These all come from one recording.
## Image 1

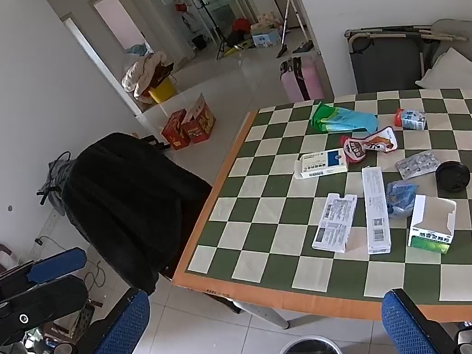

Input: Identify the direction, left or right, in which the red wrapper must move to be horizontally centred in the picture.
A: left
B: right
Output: A: left
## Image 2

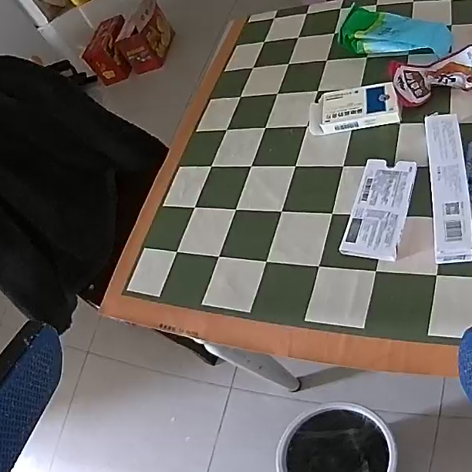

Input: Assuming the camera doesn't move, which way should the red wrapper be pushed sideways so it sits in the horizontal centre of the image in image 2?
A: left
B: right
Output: A: left
